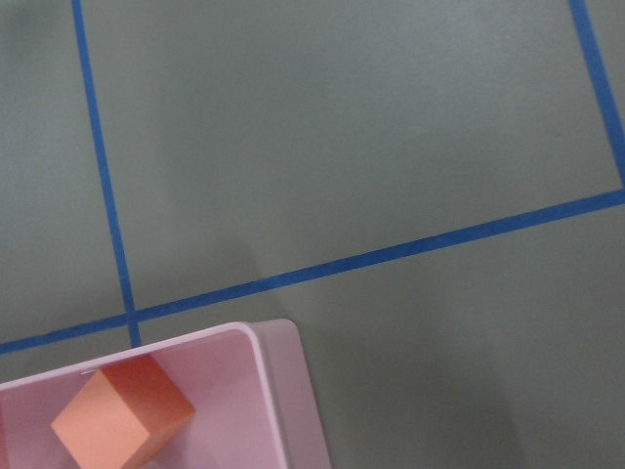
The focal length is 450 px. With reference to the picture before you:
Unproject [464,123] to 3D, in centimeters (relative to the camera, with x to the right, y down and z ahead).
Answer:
(11.1, -8.0, 33.1)

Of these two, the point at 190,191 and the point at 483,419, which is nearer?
the point at 483,419

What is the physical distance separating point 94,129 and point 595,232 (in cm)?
42.1

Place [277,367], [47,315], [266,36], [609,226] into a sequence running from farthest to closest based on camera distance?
[47,315] → [266,36] → [609,226] → [277,367]

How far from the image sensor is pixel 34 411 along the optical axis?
41.4 centimetres

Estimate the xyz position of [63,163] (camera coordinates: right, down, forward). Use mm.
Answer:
(-234, -65, 423)

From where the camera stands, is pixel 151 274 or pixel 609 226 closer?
pixel 609 226

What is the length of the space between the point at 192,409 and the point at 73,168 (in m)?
0.246

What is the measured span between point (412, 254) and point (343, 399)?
4.80 inches

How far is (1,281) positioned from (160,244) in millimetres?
179

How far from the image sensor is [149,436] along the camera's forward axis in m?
0.319

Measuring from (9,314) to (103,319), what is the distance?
10.7 centimetres

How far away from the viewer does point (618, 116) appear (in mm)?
305

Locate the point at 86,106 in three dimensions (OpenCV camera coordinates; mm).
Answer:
(-212, -118, 421)

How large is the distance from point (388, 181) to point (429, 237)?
53mm

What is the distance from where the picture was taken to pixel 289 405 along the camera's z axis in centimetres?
28.6

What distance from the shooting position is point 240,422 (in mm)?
361

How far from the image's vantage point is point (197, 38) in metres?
0.393

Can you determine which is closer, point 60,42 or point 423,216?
point 423,216

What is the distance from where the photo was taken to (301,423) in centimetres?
29.8

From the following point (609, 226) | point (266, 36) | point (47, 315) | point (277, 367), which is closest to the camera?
point (277, 367)

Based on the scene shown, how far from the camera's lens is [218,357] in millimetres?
370

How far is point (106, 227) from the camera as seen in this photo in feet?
1.336
